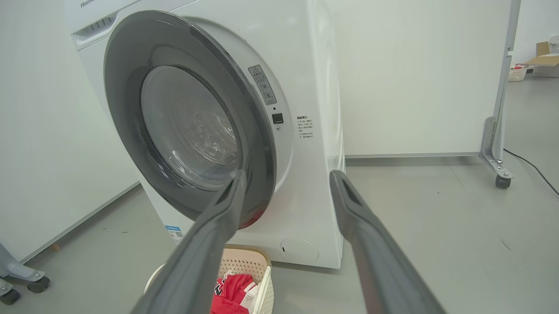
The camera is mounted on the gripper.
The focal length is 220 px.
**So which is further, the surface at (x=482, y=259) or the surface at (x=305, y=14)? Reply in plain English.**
The surface at (x=482, y=259) lies farther out.

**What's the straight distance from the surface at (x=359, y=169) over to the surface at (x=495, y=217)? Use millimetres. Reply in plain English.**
Approximately 599 millimeters.

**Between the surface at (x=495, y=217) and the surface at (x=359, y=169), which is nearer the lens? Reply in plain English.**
The surface at (x=495, y=217) is nearer.

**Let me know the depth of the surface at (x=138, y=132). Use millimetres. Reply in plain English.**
It's roughly 529 millimeters from the lens.

